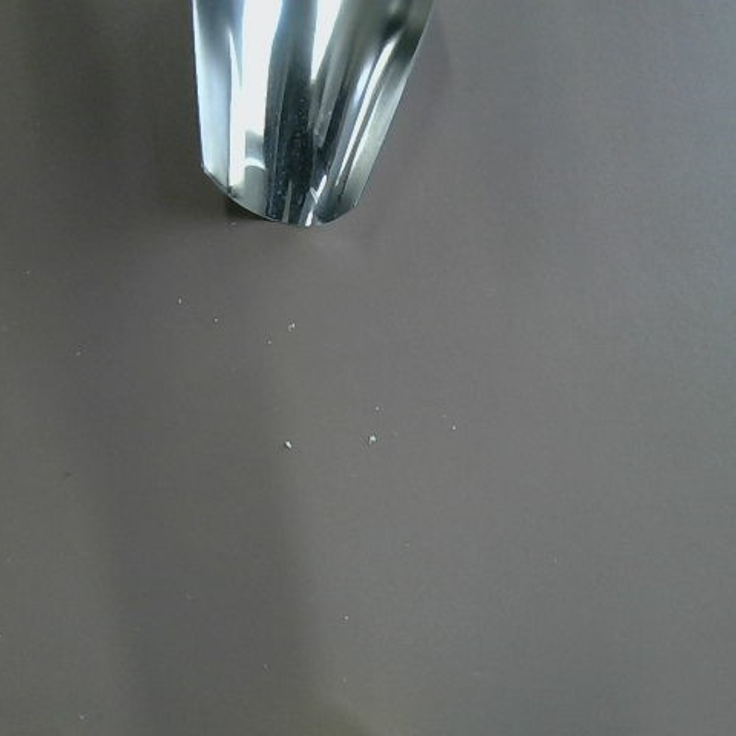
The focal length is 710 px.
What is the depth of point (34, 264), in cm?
32.9
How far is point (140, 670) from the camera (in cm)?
34.6
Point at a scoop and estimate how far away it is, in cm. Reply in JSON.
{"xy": [305, 101], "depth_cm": 29.6}
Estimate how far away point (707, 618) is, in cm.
33.3
